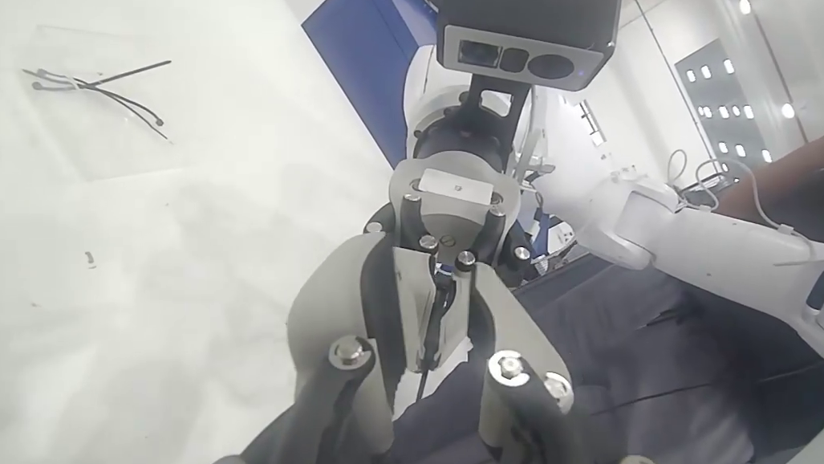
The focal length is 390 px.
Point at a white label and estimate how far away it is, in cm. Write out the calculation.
Pixel: (434, 181)
Edge pixels: (421, 179), (491, 194)
Apparent size = √((491 − 421)² + (194 − 179)²) = 72 px
Real size ≈ 3.9 cm
Distance = focal length × real size ÷ apparent size = 390 × 3.9 ÷ 72 = 21.1 cm
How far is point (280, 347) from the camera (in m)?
0.327
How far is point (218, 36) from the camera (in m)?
0.444
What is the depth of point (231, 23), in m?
0.477
